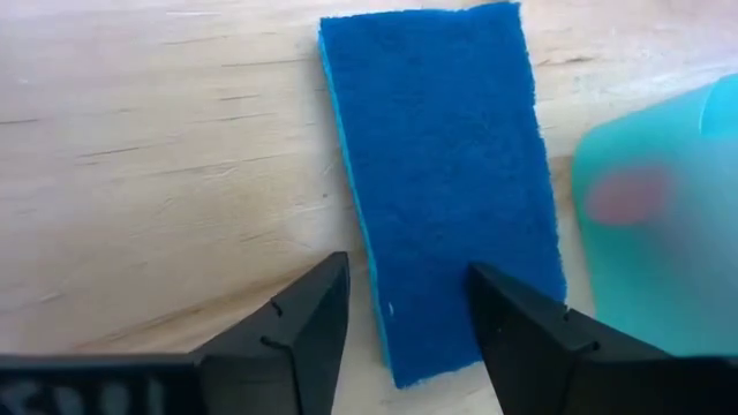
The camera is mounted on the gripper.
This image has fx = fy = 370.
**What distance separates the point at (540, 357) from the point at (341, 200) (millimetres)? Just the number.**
63

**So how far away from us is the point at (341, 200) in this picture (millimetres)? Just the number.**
107

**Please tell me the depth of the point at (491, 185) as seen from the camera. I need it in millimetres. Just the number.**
112

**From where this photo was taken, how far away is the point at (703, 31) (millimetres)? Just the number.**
167

